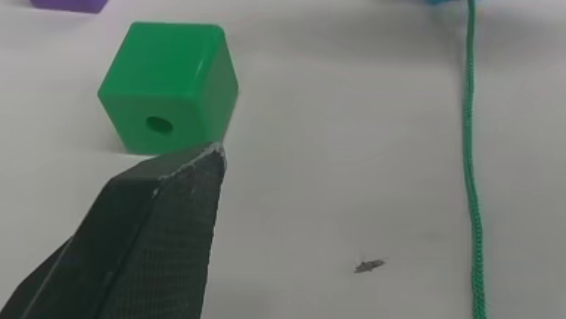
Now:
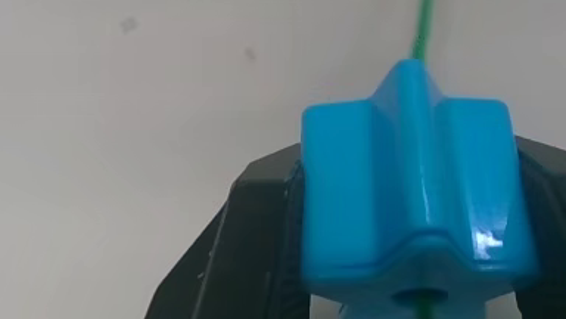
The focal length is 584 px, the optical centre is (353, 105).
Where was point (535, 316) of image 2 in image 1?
on the gripper
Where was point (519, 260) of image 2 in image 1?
out of view
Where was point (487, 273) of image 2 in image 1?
on the gripper
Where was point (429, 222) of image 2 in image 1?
out of view
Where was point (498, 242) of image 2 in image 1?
out of view
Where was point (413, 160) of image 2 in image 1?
out of view
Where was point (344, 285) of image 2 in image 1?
on the gripper
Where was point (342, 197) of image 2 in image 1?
out of view
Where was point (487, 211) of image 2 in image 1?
out of view
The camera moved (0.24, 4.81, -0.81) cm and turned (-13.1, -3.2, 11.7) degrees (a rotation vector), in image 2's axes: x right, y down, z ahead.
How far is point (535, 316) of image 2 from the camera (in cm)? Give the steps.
Match in image 1: it moves with the camera, so can't triangulate
Depth by eye ≈ 7.8 cm
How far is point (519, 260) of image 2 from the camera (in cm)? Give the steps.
Match in image 1: out of view, so can't triangulate
Depth by eye ≈ 7.3 cm
